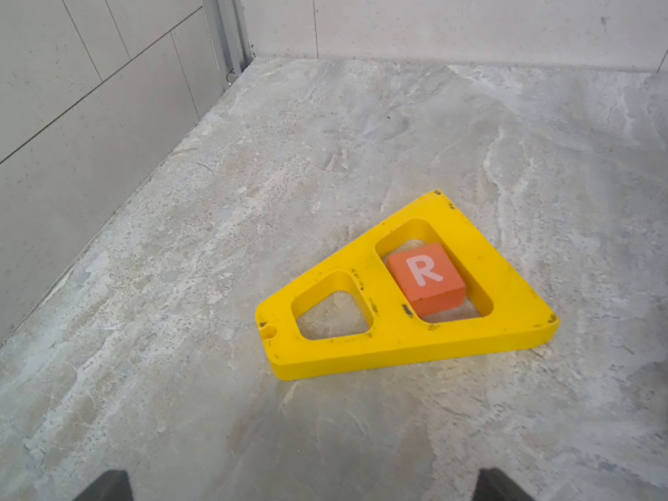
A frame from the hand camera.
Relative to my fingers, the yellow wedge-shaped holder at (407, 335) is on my right.
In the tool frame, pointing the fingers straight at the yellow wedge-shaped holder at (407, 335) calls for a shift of 43 millimeters to the right and 27 millimeters down.
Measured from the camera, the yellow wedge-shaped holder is 180 millimeters away.
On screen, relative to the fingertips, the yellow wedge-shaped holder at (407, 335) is higher.
